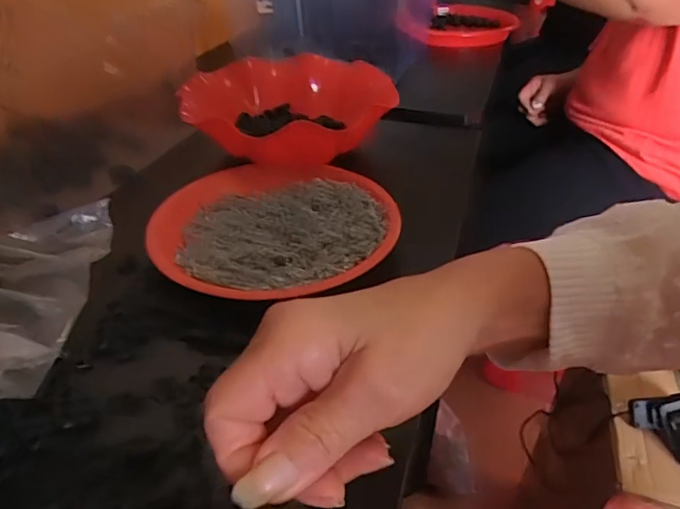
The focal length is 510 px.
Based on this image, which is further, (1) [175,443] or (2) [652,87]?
(2) [652,87]

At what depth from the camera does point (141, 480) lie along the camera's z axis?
26.0 centimetres

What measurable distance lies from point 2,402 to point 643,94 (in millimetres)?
933

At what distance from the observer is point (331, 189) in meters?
0.444

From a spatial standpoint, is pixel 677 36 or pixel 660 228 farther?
pixel 677 36

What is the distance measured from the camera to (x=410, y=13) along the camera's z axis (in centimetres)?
105.9

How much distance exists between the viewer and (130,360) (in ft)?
1.088

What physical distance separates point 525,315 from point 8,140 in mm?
508

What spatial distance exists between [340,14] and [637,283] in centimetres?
82.4

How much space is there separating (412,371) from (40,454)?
0.696ft

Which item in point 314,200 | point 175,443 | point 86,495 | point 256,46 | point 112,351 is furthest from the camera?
point 256,46

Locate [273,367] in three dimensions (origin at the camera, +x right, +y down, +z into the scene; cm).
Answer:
(-2.4, 4.1, 18.7)

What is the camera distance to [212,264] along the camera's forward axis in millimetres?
372

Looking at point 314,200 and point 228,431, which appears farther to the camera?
point 314,200

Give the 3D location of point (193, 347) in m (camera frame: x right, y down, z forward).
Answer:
(-0.097, 0.062, 0.339)

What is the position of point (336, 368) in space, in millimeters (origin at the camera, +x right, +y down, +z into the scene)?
(-1, 43, 192)

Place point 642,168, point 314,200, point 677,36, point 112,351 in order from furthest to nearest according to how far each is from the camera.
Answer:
point 642,168 → point 677,36 → point 314,200 → point 112,351

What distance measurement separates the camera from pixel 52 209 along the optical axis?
19.05 inches

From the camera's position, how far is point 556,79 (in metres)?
1.106

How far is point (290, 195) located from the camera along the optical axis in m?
0.446

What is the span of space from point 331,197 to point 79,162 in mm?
312

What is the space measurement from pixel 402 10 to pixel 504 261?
909 mm

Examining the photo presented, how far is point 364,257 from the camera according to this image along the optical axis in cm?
37.5
